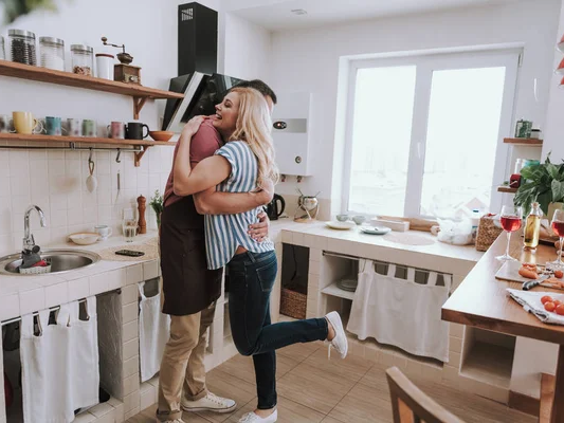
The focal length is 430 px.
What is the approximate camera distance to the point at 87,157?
243 cm

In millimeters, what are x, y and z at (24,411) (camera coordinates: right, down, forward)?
(-1004, 784, 1708)

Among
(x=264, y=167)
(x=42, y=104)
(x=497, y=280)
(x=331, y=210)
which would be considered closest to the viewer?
(x=497, y=280)

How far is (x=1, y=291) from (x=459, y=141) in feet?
9.30

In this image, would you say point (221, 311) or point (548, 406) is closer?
point (548, 406)

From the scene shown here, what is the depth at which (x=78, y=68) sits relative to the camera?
2176 mm

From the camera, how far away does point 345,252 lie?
2.80 metres

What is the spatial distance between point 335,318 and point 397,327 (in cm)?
82

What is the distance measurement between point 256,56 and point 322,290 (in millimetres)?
1959

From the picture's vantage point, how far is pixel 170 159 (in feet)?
9.71

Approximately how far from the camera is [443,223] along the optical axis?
111 inches

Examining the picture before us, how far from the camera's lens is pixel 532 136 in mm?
2429

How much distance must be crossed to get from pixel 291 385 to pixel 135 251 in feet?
3.79

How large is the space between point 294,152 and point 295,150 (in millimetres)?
19

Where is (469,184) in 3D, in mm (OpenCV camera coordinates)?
(1341, -193, 3037)

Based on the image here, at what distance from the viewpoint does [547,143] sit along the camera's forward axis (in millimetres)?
2276

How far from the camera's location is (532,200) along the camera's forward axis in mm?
1723

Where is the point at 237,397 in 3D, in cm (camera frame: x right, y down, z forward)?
(-24, 100, 233)

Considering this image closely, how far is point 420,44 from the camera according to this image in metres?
3.00

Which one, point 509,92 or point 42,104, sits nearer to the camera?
point 42,104

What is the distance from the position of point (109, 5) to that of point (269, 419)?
7.87 ft

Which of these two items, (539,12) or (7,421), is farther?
(539,12)

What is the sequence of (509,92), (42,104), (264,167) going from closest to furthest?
1. (264,167)
2. (42,104)
3. (509,92)
